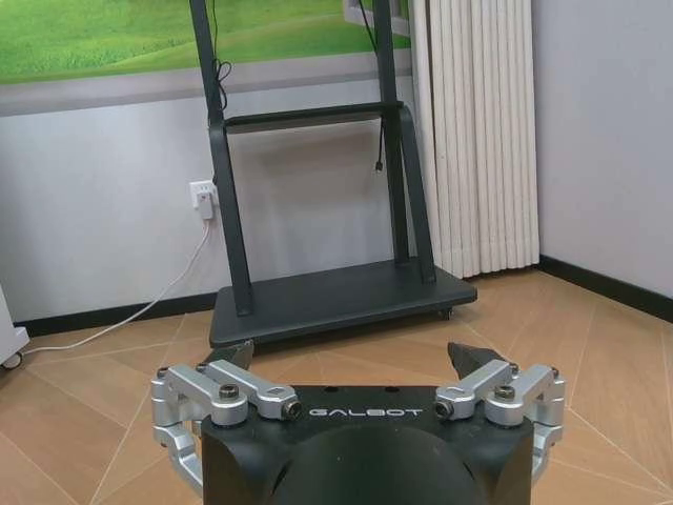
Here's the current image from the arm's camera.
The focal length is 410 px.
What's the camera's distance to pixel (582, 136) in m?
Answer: Depth: 1.159m.
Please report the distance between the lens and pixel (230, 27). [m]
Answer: Roughly 1.240m.
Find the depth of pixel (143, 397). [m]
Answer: Roughly 0.898m.
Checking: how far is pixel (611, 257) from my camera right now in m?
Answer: Estimated at 1.132m.
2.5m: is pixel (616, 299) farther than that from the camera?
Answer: No
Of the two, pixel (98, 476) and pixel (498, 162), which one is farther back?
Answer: Farther: pixel (498, 162)
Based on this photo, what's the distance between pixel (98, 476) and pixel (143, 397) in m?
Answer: Roughly 0.226m.
